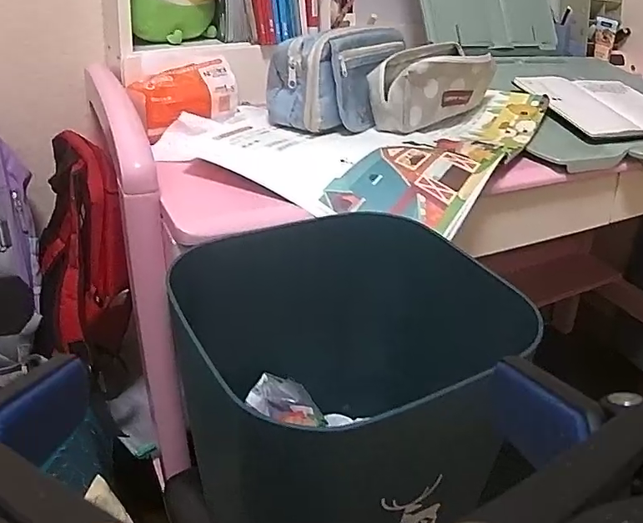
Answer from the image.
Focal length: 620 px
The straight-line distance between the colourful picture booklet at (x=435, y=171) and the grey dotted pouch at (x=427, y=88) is 12.3 cm.
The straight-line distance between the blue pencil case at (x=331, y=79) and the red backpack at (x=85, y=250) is 40.2 cm.
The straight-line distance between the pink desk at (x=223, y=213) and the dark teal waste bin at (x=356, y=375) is 19.3 cm.
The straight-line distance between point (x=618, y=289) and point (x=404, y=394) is 108.8 cm.
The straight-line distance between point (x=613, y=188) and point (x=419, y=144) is 28.9 cm.
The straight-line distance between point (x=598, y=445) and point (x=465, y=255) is 38.7 cm.
